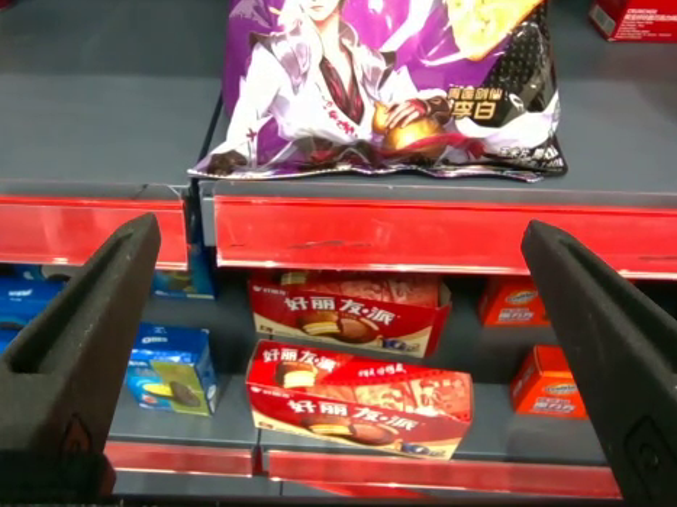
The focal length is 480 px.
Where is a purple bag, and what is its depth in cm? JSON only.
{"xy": [386, 80], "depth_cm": 20.7}
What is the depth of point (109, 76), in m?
0.33
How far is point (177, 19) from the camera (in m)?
0.39
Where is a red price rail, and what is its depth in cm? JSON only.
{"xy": [431, 233], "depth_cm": 24.8}
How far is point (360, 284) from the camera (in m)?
0.54
